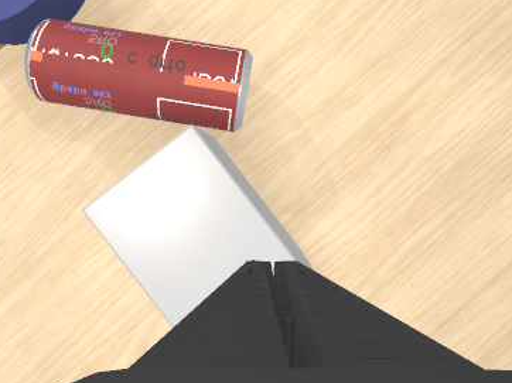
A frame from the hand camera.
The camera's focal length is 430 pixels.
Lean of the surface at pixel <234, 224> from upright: 90°
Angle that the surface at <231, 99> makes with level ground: 20°
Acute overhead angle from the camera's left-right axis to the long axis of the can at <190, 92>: 9°
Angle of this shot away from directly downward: 6°
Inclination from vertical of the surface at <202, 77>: 87°
